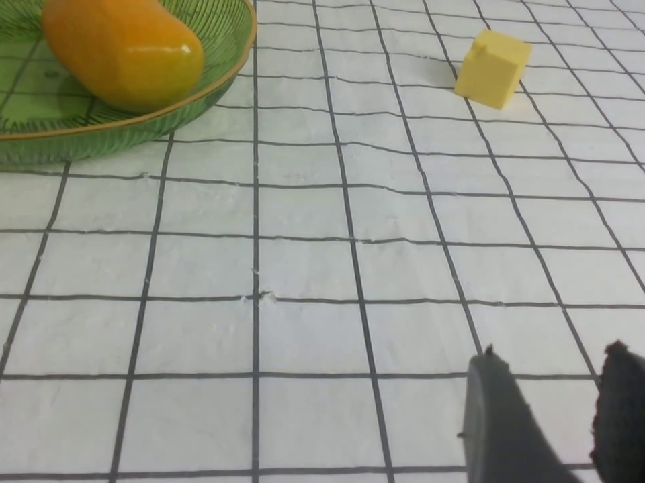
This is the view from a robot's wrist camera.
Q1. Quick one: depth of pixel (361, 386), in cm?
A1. 23.9 cm.

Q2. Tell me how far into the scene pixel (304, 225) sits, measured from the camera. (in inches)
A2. 11.9 in.

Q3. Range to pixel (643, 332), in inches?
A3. 10.8 in.

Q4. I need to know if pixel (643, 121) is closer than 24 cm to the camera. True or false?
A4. False.

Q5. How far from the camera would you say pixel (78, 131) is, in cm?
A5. 28.8 cm.

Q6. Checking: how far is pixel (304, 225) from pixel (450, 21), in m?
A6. 0.273 m.

